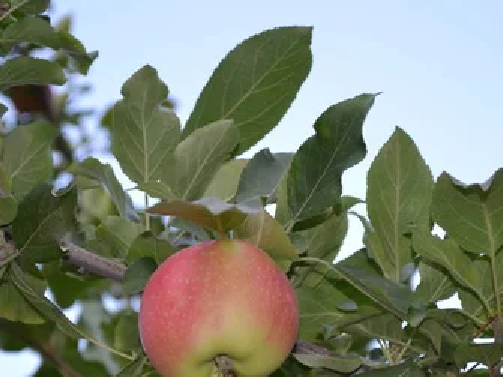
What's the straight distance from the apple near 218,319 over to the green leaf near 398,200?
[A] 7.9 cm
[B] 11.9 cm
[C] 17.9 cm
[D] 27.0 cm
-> B
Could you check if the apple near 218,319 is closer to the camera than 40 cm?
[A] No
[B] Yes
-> A
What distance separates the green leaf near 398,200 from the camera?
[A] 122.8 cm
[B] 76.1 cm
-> B
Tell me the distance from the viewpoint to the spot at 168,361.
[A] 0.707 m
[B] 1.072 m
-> A
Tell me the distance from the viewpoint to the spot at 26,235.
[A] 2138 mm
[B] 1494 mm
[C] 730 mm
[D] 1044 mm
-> C
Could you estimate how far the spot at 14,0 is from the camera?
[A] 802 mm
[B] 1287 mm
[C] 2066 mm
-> A
